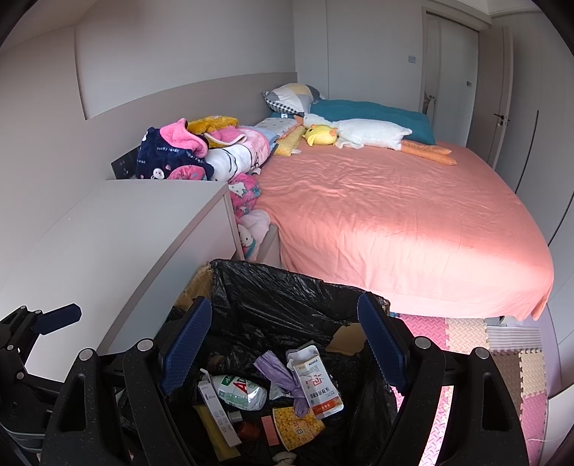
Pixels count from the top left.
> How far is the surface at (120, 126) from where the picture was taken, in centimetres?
roughly 56.4 cm
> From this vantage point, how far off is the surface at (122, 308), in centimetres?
roughly 22.2 cm
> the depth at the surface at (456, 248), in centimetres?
roughly 68.8 cm
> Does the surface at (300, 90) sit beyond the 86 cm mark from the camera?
yes
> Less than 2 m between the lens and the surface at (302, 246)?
yes
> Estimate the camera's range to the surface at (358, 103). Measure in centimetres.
roughly 164.0 cm
